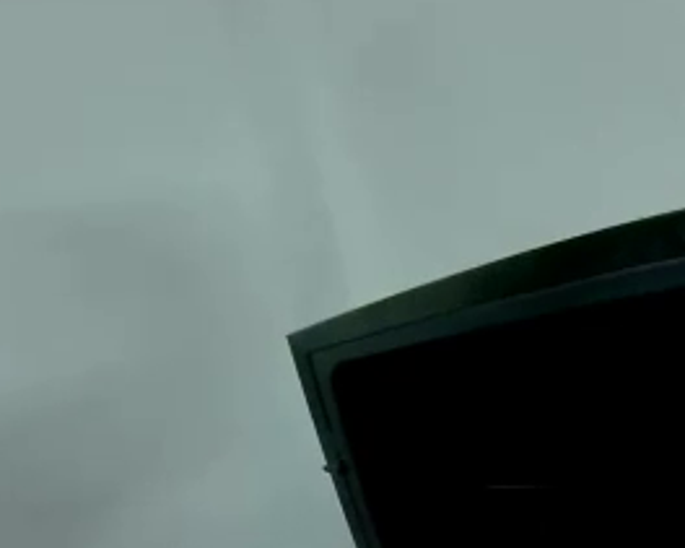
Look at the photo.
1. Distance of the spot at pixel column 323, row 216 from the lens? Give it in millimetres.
About 742 millimetres
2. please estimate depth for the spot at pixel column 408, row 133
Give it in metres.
About 0.64 metres
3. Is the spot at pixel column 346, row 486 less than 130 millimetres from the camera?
No
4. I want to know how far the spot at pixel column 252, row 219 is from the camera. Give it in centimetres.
About 77 centimetres
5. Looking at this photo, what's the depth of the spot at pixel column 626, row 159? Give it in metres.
About 0.44 metres
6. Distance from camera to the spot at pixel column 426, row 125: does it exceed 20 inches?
Yes
